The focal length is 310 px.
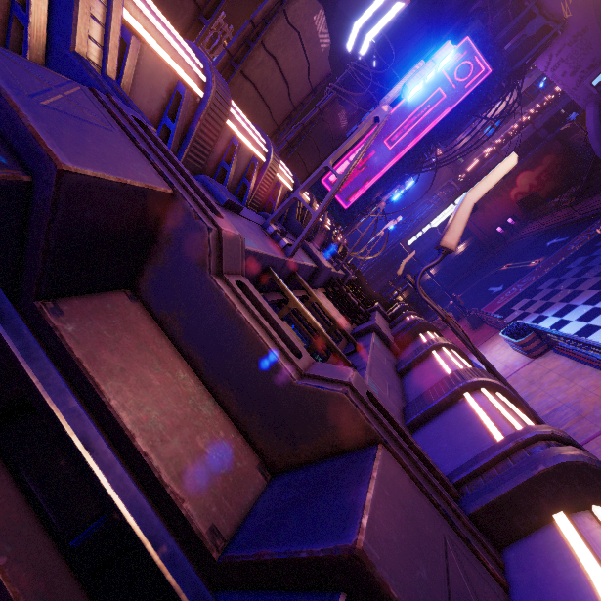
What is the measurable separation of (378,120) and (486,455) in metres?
4.01

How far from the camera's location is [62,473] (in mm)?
1049

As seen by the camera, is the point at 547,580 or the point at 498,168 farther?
the point at 498,168

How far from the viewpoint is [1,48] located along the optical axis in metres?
1.28

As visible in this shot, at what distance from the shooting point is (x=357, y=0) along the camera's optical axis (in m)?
43.4

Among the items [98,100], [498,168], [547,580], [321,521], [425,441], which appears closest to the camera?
[321,521]

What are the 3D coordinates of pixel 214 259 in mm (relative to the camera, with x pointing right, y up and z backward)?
(-427, 205, -1561)

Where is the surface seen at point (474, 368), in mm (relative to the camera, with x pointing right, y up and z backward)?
(1754, -688, -3134)

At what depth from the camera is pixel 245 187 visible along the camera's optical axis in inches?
199

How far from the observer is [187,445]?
52.0 inches

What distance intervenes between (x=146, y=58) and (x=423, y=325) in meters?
5.73

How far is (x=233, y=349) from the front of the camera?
153cm

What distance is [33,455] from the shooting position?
3.39 ft

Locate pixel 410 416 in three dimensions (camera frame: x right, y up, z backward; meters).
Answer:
(1.08, -1.13, -3.04)

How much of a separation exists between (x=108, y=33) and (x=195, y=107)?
133 centimetres

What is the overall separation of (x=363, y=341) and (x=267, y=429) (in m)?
4.11

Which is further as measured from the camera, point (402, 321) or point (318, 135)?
point (318, 135)

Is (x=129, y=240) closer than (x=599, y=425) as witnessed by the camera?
Yes

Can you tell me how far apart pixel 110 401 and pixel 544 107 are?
54039mm

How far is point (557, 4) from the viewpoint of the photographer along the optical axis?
1827 centimetres

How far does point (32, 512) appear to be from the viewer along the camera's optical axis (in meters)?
1.00

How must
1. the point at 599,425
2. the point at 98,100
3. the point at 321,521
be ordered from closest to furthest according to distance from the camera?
the point at 321,521, the point at 98,100, the point at 599,425

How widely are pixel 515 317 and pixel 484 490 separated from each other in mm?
19168
